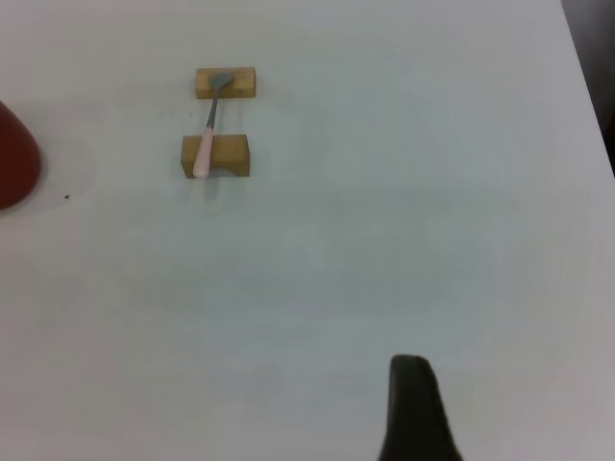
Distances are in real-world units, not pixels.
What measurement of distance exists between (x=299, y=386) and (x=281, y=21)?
0.413m

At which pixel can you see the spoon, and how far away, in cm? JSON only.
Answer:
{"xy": [207, 134], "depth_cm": 55.3}

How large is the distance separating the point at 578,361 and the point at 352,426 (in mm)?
194

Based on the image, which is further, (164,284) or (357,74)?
(357,74)

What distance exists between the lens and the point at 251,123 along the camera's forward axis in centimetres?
59.8

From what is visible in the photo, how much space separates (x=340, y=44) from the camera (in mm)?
650

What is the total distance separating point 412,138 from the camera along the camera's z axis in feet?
1.934

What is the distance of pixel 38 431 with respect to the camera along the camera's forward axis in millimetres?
454

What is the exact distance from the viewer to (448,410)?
0.463m

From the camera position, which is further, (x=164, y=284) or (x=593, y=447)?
(x=164, y=284)

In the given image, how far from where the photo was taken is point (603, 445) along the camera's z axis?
0.451 meters

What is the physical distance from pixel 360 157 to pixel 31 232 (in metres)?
0.316

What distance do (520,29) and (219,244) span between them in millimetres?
421

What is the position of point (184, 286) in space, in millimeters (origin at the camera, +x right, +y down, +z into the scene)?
(-103, 45, 512)

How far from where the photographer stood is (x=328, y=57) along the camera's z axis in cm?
64.1

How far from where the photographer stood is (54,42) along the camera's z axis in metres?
0.648

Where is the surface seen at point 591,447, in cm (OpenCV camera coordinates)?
(22.1, 16.2, 45.1)

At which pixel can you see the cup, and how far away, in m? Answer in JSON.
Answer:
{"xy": [14, 158], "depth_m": 0.533}
